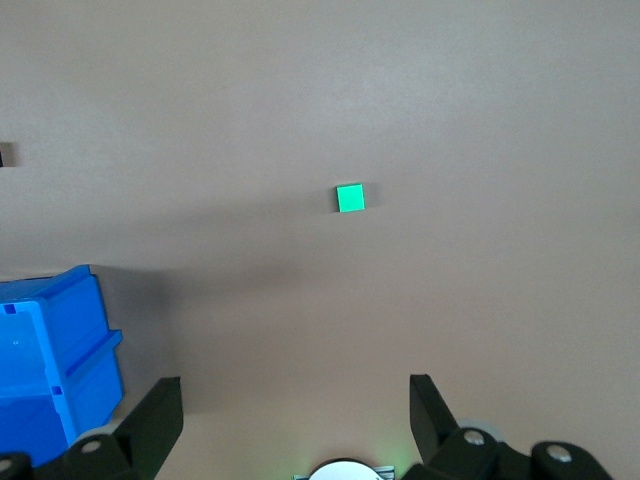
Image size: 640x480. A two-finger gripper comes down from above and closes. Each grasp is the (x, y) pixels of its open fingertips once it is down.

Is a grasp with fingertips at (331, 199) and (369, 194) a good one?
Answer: Yes

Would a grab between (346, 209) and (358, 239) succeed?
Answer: No

